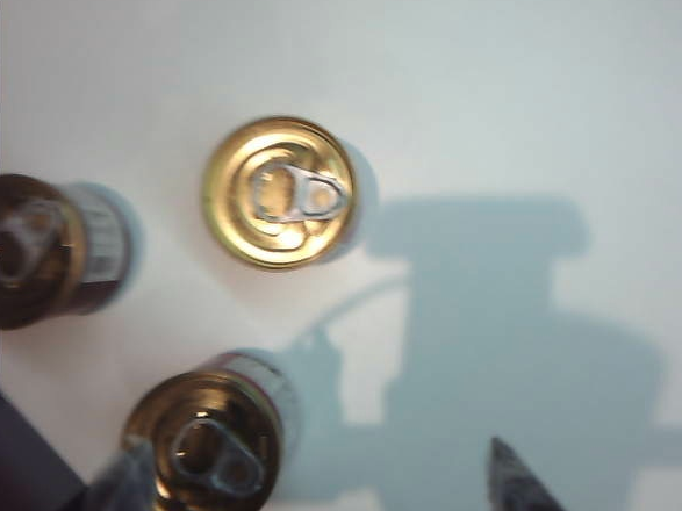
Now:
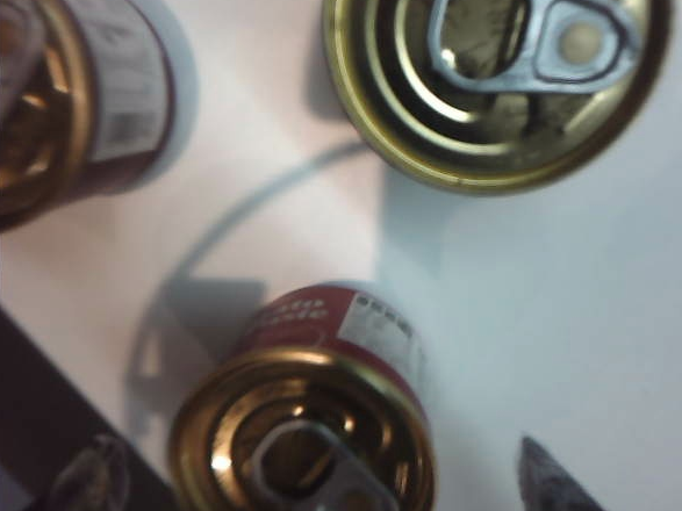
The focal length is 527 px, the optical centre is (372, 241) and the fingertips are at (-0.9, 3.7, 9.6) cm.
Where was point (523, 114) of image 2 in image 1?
[302, 231]
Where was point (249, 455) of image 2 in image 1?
[169, 447]
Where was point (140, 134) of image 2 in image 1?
[109, 269]
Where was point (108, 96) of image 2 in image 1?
[93, 247]
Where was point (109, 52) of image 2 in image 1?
[95, 225]
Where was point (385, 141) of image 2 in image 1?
[238, 249]
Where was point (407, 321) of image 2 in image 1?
[277, 370]
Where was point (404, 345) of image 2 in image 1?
[272, 379]
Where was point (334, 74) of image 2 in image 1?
[210, 221]
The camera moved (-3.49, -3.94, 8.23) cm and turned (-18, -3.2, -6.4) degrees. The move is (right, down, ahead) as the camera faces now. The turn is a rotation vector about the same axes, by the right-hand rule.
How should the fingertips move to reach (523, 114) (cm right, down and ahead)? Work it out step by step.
Same point in image 1: (302, 231)
Lens distortion: small
Without the rotation = (302, 231) rotated by (18, 3.2, 6.4) degrees = (340, 53)
Parallax in x = 340 - 523 = -183 px
Pixels from centre = 340 - 372 = -32 px
Depth = (focal length · move right - pixels from centre · move ahead) / parallax = (527 · (-3.49) - (-32) · 8.23) / (-183) = (-1839.23 - (-263.36)) / (-183) = -1575.87 / (-183) = 8.6 cm
Right of the camera = (x - centre x) · depth / focal length = (523 - 372) · 8.6 / 527 = 2.5 cm
Down from the camera = (y - centre y) · depth / focal length = (114 - 241) · 8.6 / 527 = -2.1 cm
From the fingertips = (right, down, depth) - fingertips = (2.5, -2.1, 8.6) - (-0.9, 3.7, 9.6) = (3.4, -5.8, -1.0) cm
Between the fingers? no
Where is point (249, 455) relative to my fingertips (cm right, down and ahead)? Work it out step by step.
Same point in image 1: (169, 447)
Lens distortion: small
Without the rotation = (169, 447) rotated by (18, 3.2, 6.4) degrees = (202, 250)
Parallax in y = 250 - 455 = -205 px
Pixels from centre = 250 - 241 = 9 px
Depth = (focal length · move down - pixels from centre · move ahead) / parallax = (527 · (-3.94) - 9 · 8.23) / (-205) = (-2076.38 - 74.07) / (-205) = -2150.45 / (-205) = 10.5 cm
Right of the camera = (x - centre x) · depth / focal length = (249 - 372) · 10.5 / 527 = -2.5 cm
Down from the camera = (y - centre y) · depth / focal length = (455 - 241) · 10.5 / 527 = 4.3 cm
From the fingertips = (right, down, depth) - fingertips = (-2.5, 4.3, 10.5) - (-0.9, 3.7, 9.6) = (-1.6, 0.6, 0.9) cm
Between the fingers? yes
